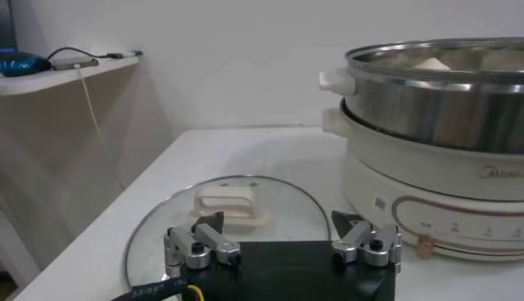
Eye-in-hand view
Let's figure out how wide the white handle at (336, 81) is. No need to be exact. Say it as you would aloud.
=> Four centimetres
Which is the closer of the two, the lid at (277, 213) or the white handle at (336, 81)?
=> The white handle
